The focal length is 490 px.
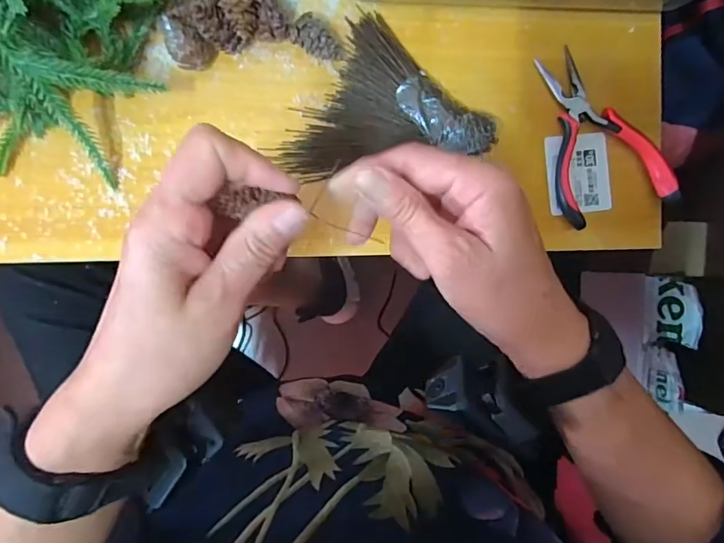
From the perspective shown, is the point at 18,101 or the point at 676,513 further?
the point at 18,101

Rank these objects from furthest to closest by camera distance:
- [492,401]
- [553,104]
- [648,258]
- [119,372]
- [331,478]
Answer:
[648,258]
[553,104]
[331,478]
[492,401]
[119,372]

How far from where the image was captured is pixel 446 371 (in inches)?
10.25

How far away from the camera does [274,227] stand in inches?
8.45

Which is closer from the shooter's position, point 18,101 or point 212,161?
point 212,161

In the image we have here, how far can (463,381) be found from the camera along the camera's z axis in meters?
0.246

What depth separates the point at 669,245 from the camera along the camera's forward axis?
0.616m

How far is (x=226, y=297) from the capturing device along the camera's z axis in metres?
0.210

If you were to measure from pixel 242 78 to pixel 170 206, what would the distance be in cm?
18.5

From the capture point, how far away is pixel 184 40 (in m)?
0.327

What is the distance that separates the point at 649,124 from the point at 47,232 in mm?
446

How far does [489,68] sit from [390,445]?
0.277m

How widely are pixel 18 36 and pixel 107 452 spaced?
0.774ft

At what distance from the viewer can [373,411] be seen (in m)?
0.352

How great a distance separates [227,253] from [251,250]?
0.033ft

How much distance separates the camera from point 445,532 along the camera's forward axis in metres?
0.273

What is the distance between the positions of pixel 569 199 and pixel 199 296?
0.270 meters

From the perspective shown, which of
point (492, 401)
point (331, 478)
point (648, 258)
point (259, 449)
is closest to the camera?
point (492, 401)

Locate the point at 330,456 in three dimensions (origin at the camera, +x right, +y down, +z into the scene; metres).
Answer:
(-0.018, 0.113, 0.301)

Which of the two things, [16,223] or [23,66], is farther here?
[16,223]

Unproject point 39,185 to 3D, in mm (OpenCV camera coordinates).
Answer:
(-212, -57, 347)

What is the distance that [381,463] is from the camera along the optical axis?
29.3 centimetres

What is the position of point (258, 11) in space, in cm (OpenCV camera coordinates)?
(-6.6, -16.8, 32.5)
